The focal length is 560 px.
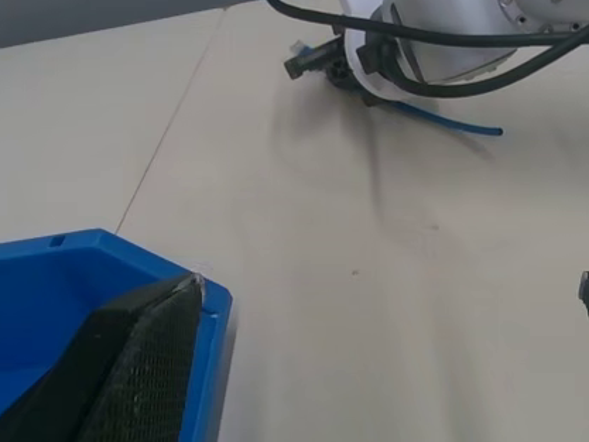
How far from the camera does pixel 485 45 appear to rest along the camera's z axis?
0.846 feet

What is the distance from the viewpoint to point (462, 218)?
316 mm

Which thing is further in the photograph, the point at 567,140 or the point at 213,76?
the point at 213,76

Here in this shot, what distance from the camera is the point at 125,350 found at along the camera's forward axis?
7.1 centimetres

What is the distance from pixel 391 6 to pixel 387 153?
0.111 meters

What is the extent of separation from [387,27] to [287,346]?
170mm

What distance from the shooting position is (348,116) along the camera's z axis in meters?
0.416

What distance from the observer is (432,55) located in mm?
280

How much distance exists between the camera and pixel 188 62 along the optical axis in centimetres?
55.4

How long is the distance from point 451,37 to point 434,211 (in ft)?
0.341

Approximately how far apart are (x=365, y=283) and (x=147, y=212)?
176 millimetres

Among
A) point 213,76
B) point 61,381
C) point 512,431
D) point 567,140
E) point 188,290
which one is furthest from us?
point 213,76

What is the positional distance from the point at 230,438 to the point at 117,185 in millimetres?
238

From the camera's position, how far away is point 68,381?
0.216 ft

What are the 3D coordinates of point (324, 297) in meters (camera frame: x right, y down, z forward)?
(0.016, 0.042, 0.302)

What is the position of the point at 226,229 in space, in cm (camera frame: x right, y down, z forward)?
(-4.3, 0.6, 36.3)

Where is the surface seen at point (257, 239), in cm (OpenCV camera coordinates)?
(-2.2, 1.2, 34.8)

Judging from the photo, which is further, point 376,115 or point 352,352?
point 376,115

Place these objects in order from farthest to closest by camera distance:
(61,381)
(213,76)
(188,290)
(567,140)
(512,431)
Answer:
(213,76)
(567,140)
(512,431)
(188,290)
(61,381)

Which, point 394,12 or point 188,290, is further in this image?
point 394,12

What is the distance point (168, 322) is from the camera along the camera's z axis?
0.278 feet

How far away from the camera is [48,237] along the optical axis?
0.788ft
